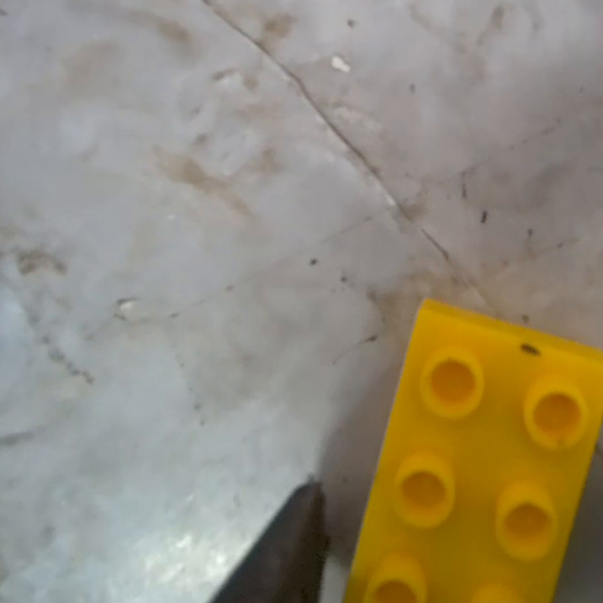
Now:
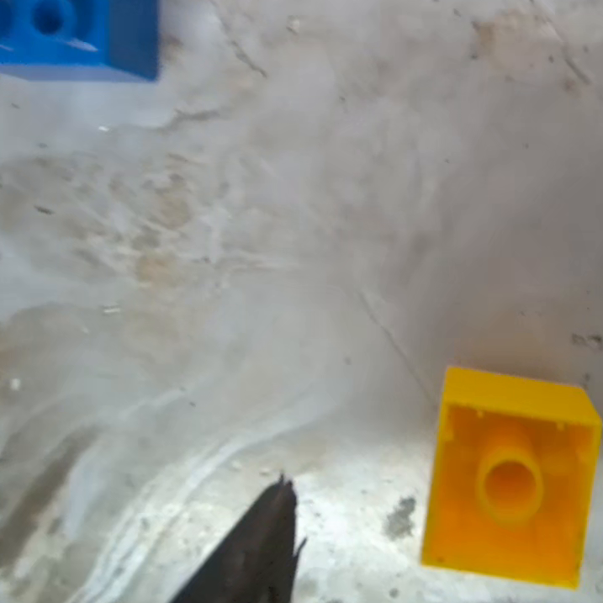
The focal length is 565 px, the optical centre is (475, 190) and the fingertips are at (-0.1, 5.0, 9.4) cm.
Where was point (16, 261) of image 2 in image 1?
out of view
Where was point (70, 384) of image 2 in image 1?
out of view
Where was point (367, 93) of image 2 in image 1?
[230, 397]
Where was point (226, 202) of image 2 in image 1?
[52, 552]
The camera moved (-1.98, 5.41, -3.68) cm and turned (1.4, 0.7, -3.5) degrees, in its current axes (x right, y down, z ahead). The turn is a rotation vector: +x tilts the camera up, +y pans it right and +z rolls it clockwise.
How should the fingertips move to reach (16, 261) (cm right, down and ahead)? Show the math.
Same point in image 1: out of view, so can't triangulate
Estimated depth ≈ 13.2 cm
Right of the camera = (x - centre x) × depth / focal length = (16 - 475) × 13.2 / 565 = -10.7 cm
Down from the camera = (y - centre y) × depth / focal length = (261 - 190) × 13.2 / 565 = 1.7 cm
From the fingertips = (right, down, depth) - fingertips = (-10.7, 1.7, 13.2) - (-0.1, 5.0, 9.4) = (-10.6, -3.3, 3.8) cm
Would closing now pinch that exact spot? no
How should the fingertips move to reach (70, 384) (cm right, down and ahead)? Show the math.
Same point in image 1: out of view, so can't triangulate
Estimated depth ≈ 13.3 cm
Right of the camera ≈ -9.5 cm
Down from the camera ≈ 4.3 cm
From the fingertips = (right, down, depth) - fingertips = (-9.5, 4.3, 13.3) - (-0.1, 5.0, 9.4) = (-9.4, -0.7, 3.9) cm
Would closing now pinch that exact spot? no
